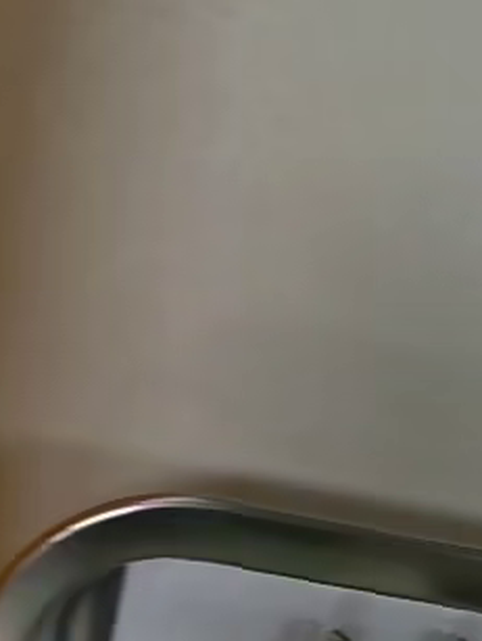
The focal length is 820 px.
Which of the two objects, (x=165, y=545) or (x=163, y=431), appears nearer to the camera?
(x=165, y=545)

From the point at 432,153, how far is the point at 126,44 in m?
0.06

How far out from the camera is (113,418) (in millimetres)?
168

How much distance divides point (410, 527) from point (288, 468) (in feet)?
0.10

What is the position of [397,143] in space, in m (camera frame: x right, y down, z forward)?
(0.030, -0.033, 0.162)

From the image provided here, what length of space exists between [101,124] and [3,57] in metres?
0.02

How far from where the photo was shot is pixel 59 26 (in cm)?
15.3

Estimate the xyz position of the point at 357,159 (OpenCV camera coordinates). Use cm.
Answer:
(2.2, -3.0, 16.2)

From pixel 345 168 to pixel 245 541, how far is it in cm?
7.3

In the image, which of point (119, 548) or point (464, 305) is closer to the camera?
point (119, 548)

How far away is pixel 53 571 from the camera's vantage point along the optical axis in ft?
0.47

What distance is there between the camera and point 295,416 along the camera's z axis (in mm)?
171

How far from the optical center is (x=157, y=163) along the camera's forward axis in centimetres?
15.9

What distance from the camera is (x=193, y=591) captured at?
175 millimetres

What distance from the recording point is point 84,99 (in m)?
0.16

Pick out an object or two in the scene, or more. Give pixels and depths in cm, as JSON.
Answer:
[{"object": "metal tray", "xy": [44, 594], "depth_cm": 14.2}]

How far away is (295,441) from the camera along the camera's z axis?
0.563ft
